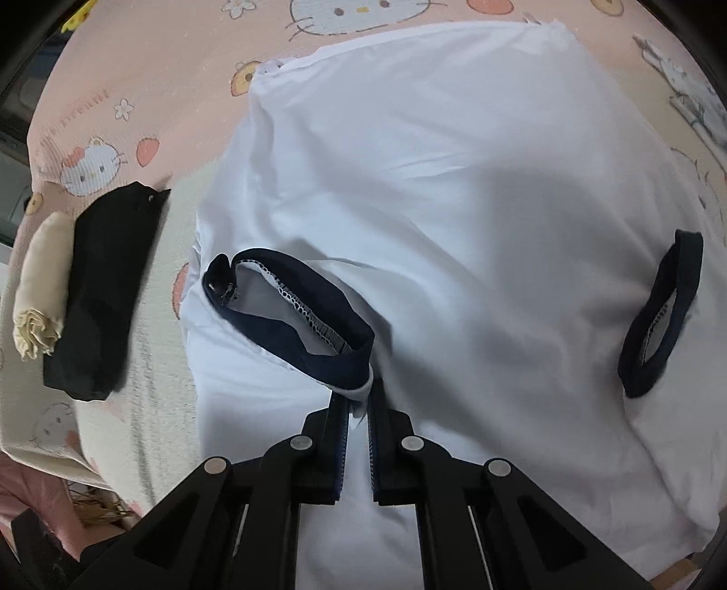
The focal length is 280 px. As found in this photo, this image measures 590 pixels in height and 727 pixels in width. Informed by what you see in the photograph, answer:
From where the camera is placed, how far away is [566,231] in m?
0.118

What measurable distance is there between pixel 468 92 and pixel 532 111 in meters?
0.054

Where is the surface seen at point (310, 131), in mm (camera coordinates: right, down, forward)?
(-48, -152, 198)

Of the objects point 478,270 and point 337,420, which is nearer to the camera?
point 337,420

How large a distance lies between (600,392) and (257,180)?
266 millimetres

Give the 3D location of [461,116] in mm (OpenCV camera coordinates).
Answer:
(69, -141, 158)

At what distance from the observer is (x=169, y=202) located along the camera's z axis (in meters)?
0.251

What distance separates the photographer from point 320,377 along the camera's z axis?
106 mm

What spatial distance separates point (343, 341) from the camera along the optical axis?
12.5 centimetres

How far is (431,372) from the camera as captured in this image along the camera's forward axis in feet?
0.416

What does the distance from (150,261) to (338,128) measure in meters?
0.229

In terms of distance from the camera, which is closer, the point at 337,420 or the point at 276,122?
the point at 337,420

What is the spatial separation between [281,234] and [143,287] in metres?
0.181

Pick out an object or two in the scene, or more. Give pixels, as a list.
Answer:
- collar (291, 318)

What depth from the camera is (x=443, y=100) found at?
0.546 feet

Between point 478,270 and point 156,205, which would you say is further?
point 156,205

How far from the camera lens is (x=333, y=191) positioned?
171 millimetres

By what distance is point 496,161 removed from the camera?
0.466 ft
